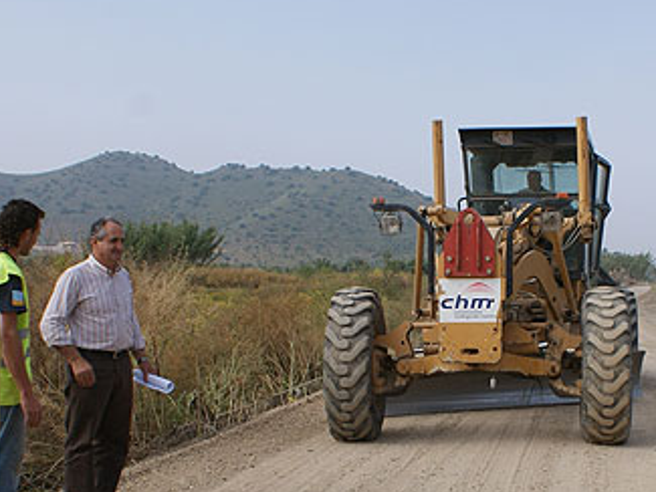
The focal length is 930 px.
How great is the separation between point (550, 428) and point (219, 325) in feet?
14.5

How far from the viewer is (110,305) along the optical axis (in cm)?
577

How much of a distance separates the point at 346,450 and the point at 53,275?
11.1ft

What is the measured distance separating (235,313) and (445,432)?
4253 mm

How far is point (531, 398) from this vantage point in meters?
8.70

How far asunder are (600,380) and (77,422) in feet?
13.3

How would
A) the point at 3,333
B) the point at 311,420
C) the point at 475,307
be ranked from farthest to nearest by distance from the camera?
the point at 311,420 > the point at 475,307 > the point at 3,333

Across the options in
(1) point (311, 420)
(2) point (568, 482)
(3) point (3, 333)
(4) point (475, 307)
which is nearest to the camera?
(3) point (3, 333)

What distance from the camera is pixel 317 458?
735 cm

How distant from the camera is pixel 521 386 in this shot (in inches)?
342

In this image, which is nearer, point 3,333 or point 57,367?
point 3,333

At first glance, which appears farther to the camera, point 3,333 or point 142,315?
point 142,315

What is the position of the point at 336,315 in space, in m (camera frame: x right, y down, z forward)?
(0.07, 0.61, 8.04)

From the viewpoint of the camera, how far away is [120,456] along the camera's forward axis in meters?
5.79

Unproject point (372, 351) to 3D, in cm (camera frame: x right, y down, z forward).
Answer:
(38, 91, 788)

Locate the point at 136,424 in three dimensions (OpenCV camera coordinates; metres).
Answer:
(-1.75, 1.64, 8.51)

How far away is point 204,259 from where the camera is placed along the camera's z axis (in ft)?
51.6

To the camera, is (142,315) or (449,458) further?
(142,315)

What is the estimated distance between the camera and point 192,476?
6886mm

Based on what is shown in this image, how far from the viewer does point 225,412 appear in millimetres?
9491

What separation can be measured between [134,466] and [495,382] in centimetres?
346

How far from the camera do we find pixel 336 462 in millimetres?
7145

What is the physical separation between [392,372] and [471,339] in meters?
0.95
